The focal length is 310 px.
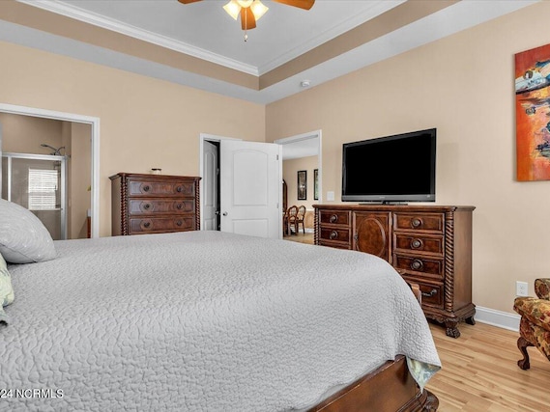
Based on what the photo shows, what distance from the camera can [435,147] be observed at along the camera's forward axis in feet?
9.24

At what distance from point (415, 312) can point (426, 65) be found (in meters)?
2.80

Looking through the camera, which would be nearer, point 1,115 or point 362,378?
point 362,378

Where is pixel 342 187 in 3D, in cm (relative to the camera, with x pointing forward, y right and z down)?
(361, 80, -22)

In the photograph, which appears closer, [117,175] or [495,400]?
[495,400]

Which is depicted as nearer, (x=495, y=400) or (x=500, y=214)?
(x=495, y=400)

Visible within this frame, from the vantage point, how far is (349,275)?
44.5 inches

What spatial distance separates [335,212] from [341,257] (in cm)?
203

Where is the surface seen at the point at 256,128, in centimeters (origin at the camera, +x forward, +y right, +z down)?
(509, -29, -126)

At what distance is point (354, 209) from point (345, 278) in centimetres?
209

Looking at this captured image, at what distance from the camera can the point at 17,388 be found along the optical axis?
546mm

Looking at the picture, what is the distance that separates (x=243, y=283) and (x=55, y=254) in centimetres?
86

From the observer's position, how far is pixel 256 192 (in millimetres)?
4638

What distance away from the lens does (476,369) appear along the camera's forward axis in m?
1.90

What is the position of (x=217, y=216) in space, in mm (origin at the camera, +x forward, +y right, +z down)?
(4955, -912, 168)

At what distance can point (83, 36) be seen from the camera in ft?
10.3

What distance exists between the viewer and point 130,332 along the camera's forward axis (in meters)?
0.67

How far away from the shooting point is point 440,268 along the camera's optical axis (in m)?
2.49

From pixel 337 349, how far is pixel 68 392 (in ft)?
2.48

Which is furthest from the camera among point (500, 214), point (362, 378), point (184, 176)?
point (184, 176)

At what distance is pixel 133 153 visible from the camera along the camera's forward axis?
3.89 meters

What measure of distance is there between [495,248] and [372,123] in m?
1.81

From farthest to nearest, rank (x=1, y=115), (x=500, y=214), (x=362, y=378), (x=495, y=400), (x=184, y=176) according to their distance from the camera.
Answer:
(x=1, y=115)
(x=184, y=176)
(x=500, y=214)
(x=495, y=400)
(x=362, y=378)
